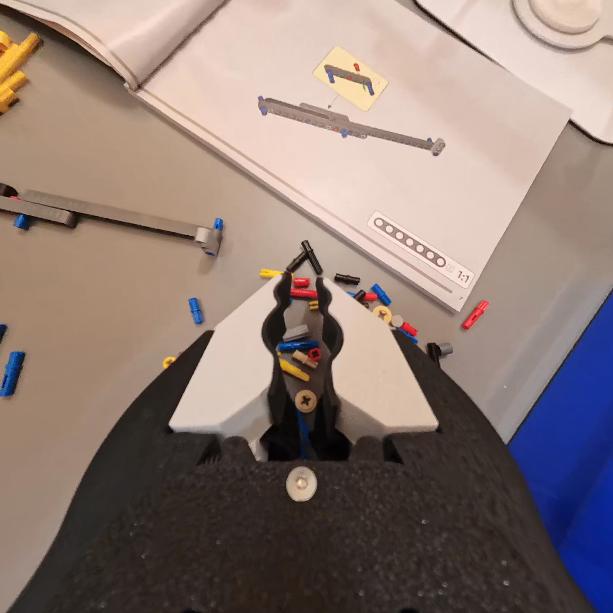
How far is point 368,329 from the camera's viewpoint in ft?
0.31

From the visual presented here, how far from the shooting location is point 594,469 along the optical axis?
112 millimetres

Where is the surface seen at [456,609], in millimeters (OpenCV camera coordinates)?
(21, 43, 36)

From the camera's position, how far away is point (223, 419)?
2.55 inches

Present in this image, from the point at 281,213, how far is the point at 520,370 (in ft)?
0.62

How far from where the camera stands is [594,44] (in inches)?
8.52

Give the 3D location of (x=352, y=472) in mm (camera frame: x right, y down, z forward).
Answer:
(9, 33, 51)

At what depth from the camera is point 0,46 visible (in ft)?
0.57

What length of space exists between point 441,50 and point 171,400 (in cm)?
29.9

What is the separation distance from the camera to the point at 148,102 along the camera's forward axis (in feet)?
0.57

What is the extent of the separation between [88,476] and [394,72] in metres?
0.28

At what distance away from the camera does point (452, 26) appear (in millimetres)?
209

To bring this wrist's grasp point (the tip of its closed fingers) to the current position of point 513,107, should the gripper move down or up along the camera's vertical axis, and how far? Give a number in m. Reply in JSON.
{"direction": "up", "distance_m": 0.138}

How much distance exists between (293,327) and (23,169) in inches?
7.88

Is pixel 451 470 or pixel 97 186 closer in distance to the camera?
pixel 451 470

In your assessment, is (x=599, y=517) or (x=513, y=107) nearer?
(x=599, y=517)

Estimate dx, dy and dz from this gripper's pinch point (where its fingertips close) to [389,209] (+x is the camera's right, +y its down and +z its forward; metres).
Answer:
(0.058, -0.051, 0.025)

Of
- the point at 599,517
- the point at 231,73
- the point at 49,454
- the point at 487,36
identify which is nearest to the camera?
the point at 599,517

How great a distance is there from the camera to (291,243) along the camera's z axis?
171 mm

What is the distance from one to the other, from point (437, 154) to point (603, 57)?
184 millimetres

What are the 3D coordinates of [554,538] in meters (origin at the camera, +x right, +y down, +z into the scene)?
(0.102, 0.096, 0.106)

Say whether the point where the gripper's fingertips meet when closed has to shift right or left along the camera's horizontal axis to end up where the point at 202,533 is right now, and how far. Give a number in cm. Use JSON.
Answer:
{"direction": "left", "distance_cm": 1.7}

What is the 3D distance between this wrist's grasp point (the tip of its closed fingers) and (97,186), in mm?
149

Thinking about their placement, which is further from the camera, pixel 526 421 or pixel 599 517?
pixel 526 421

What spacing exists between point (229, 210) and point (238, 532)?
0.552 feet

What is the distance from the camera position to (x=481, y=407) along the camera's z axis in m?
0.16

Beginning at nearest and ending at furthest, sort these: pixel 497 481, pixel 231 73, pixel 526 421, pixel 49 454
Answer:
pixel 497 481 < pixel 49 454 < pixel 526 421 < pixel 231 73
